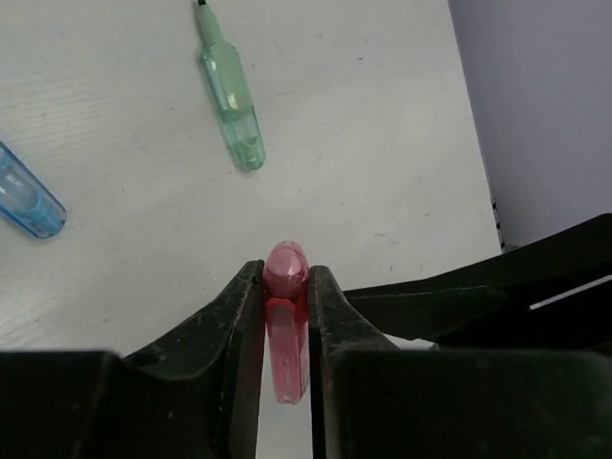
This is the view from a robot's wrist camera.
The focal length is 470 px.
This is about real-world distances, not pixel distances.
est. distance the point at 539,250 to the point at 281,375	113 millimetres
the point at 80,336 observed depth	253 millimetres
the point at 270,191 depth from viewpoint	348 millimetres
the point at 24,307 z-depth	235 millimetres
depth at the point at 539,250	187 millimetres
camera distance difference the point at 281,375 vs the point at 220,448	96 millimetres
